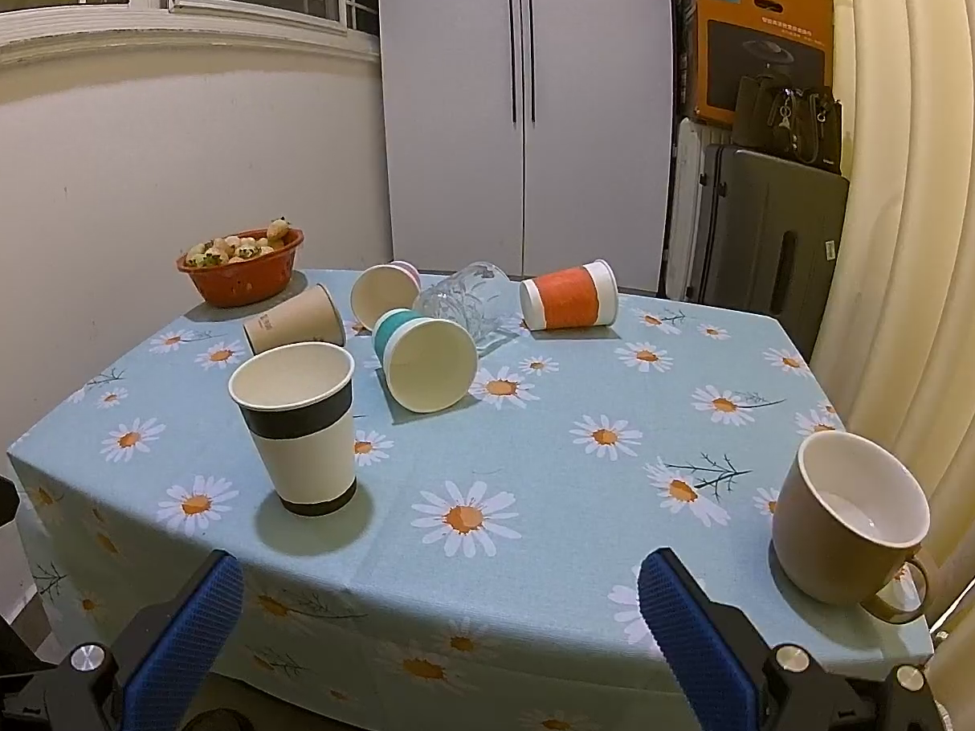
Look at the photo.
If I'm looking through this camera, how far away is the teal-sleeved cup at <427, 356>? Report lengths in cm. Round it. 37 cm
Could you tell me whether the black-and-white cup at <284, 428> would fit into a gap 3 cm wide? no
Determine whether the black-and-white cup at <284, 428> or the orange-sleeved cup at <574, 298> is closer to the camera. the black-and-white cup
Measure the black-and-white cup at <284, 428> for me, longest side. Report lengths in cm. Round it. 11 cm
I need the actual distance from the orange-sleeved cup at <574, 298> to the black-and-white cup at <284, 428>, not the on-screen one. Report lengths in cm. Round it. 33 cm
